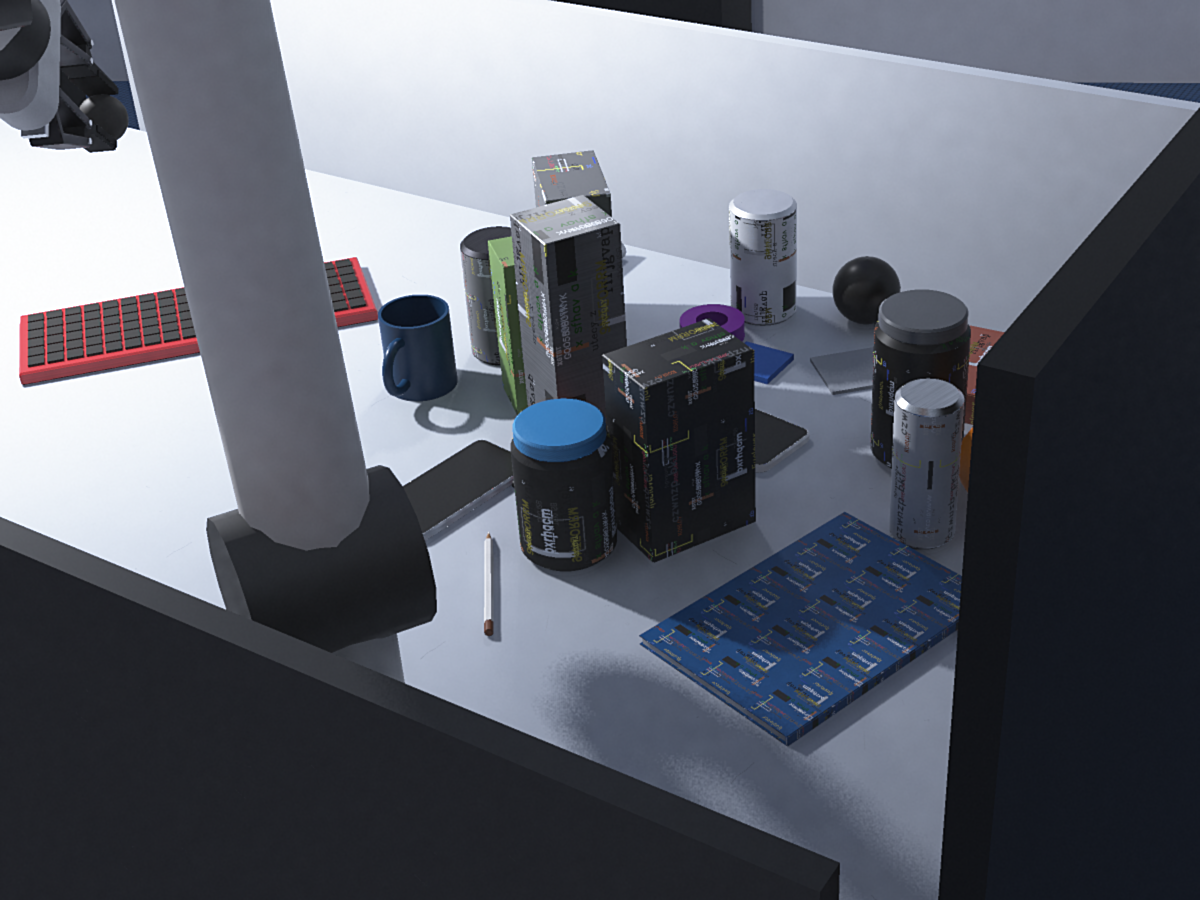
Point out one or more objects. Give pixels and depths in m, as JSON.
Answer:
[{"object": "pencil", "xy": [488, 587], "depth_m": 1.357}, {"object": "ball", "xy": [107, 114], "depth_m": 1.366}]

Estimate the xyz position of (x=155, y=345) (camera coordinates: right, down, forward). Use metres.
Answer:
(-0.446, -0.105, 1.709)

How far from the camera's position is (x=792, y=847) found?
0.773 m

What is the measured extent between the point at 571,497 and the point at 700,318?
1.355ft

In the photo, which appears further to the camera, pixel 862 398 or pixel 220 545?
pixel 862 398

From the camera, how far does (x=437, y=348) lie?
1.593m

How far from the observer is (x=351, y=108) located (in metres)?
2.316

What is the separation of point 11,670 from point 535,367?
56.3cm

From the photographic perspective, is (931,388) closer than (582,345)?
Yes

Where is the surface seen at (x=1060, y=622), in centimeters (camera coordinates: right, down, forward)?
(18.4, 6.9, 68.0)

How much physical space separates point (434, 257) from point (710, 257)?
39.4 centimetres

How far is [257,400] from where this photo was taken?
99.2 cm

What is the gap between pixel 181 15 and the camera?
89.7 centimetres

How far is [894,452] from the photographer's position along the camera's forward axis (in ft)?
4.418

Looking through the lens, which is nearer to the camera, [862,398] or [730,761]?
[730,761]

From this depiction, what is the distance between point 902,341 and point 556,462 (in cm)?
30.9

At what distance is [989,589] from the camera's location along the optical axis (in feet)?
2.013

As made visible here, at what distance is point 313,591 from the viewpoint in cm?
103.0
